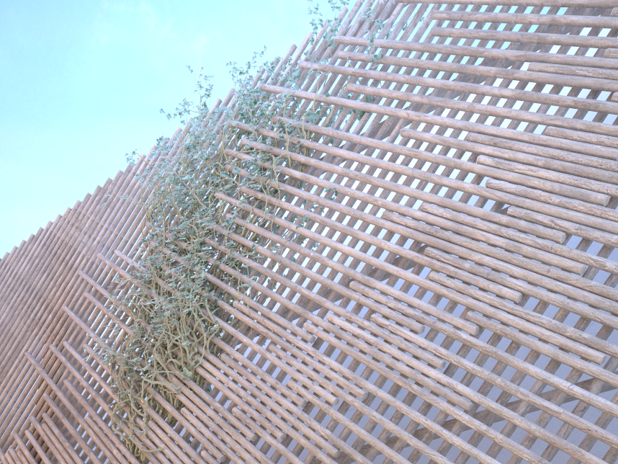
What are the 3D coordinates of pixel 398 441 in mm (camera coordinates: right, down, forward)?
(318, 707, 2010)

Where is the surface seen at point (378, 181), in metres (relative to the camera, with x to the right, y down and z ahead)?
(0.29, -0.19, 2.74)

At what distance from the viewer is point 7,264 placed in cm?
492

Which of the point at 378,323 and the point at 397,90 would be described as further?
the point at 397,90

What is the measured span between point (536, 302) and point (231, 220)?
5.60 feet

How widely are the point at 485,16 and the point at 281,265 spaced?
1.30 metres

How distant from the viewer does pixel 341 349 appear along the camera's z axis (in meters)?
2.34

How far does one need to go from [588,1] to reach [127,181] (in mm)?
2856

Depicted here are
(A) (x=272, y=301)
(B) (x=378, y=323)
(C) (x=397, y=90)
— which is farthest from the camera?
(C) (x=397, y=90)

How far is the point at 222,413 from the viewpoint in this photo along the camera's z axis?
2.53 meters

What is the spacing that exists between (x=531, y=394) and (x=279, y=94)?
2121mm

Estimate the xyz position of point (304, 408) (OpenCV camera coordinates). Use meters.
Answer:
(-0.02, 0.68, 2.35)

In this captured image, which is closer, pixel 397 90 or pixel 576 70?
pixel 576 70

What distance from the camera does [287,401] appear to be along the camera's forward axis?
2.35m

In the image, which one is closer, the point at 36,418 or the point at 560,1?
the point at 560,1

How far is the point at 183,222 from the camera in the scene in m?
3.53

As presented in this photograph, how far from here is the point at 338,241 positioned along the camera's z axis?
2.79 m

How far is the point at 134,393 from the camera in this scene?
9.80 feet

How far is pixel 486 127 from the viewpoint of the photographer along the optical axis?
2.54 meters

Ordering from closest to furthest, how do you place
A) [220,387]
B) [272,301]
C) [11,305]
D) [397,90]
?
1. [220,387]
2. [272,301]
3. [397,90]
4. [11,305]

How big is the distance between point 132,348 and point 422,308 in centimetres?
161

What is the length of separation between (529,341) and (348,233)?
3.31 ft

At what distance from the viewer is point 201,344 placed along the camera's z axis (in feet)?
9.43
